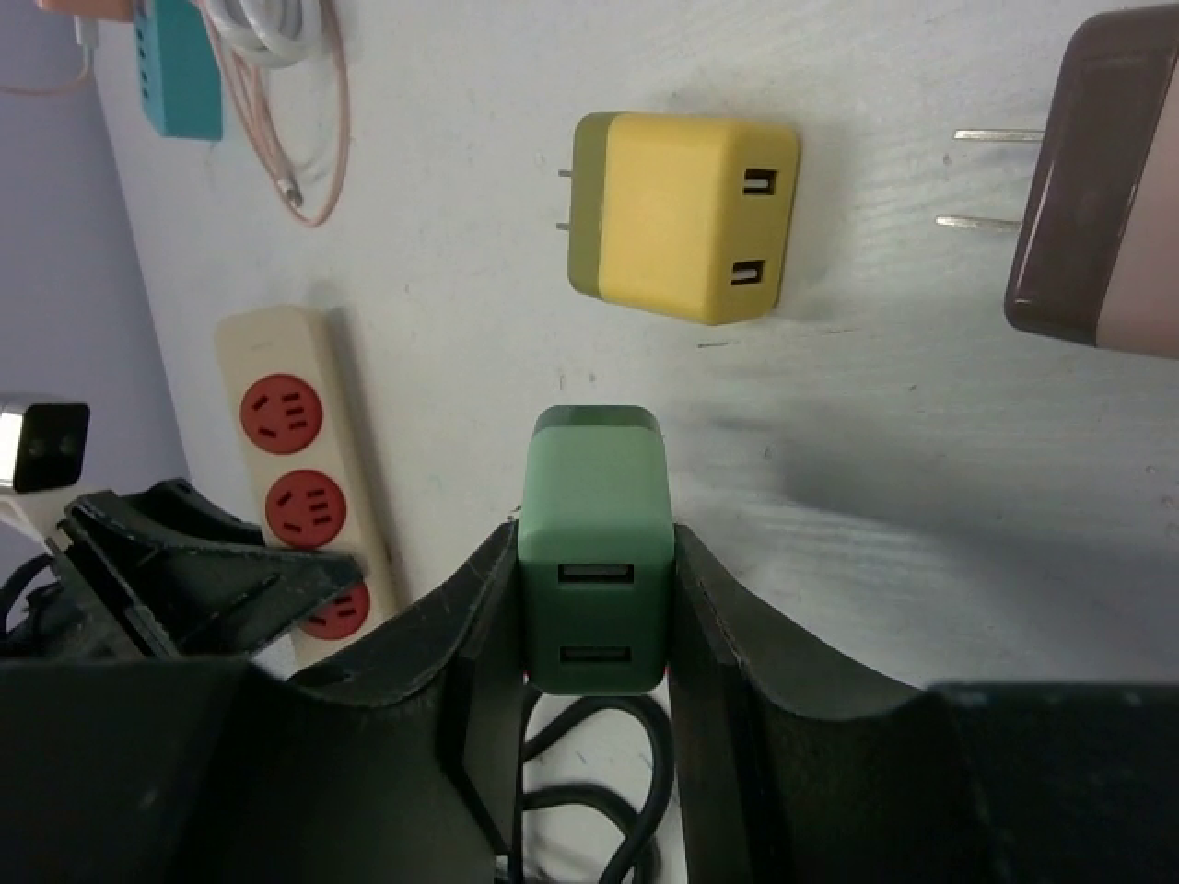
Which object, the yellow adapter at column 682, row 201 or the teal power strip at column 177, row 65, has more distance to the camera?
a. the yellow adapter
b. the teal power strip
b.
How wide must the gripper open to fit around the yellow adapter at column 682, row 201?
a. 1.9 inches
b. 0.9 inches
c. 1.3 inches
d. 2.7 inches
a.
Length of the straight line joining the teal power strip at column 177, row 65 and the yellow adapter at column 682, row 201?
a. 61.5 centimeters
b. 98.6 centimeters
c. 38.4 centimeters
c.
